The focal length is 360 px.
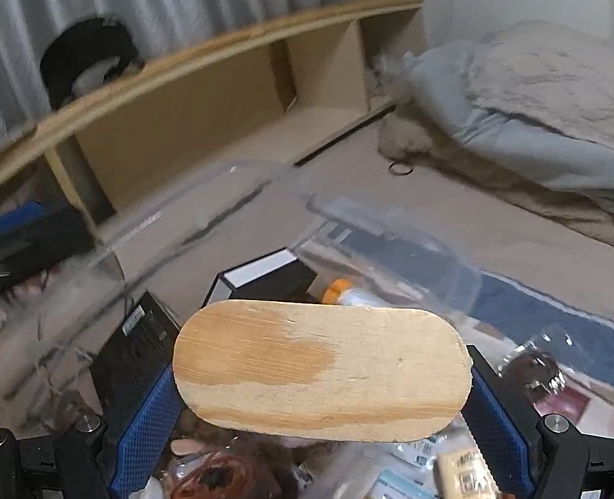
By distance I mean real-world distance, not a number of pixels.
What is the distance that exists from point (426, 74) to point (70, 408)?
0.67m

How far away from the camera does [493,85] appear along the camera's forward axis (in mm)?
522

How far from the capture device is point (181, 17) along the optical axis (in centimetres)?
69.0

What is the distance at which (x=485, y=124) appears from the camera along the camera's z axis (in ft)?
1.73

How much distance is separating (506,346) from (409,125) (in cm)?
46.5

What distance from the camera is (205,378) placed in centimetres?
9.4

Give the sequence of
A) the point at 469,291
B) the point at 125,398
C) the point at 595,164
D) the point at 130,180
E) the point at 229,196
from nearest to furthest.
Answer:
the point at 125,398
the point at 469,291
the point at 595,164
the point at 229,196
the point at 130,180

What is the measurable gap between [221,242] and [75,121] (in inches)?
12.64

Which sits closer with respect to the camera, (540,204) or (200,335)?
(200,335)

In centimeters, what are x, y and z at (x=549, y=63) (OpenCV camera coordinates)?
(42.4, -33.3, 46.4)

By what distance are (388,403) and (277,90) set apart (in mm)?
987

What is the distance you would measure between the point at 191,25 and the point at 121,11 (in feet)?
0.59

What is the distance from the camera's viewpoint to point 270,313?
10.0 centimetres

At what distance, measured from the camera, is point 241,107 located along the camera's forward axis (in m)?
0.88

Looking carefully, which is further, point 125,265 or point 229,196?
point 229,196

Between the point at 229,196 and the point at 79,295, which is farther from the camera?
the point at 229,196

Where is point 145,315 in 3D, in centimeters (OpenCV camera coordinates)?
(-13.9, 5.6, 28.3)

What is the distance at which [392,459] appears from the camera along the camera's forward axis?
30.0cm

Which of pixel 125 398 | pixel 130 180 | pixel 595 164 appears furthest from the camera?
pixel 130 180

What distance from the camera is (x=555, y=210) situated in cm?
50.4

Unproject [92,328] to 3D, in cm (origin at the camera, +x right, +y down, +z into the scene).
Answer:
(-35.6, 12.8, 50.8)

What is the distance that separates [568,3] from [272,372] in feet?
3.38

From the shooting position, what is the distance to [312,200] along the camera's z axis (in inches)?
13.32
